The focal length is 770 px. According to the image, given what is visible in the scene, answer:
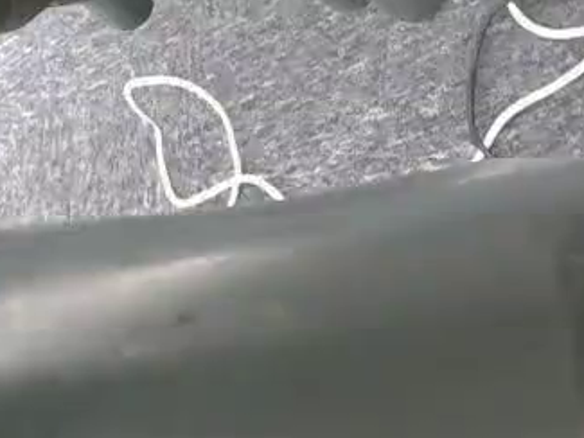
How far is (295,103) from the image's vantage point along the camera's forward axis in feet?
2.532

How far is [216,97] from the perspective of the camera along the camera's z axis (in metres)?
0.840

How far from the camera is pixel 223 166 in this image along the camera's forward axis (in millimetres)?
815

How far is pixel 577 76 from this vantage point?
1.959 ft

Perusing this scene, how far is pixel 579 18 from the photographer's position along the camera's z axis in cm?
60.3

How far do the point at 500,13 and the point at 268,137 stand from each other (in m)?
0.257

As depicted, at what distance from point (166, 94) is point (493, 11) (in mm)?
401

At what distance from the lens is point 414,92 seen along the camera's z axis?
0.689 m

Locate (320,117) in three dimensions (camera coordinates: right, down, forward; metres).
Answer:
(0.026, -0.099, 0.749)

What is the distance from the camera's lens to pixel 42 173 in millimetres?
1006

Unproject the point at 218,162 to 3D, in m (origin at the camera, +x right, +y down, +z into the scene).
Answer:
(-0.080, -0.061, 0.821)

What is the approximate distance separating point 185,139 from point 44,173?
0.851ft

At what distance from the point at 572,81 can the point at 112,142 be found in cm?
54.8

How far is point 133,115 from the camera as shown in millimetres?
917

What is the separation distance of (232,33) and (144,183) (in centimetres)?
20.1

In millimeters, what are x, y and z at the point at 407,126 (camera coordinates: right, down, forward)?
(100, -83, 688)

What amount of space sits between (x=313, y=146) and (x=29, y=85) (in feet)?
1.725

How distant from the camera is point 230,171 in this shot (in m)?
0.808
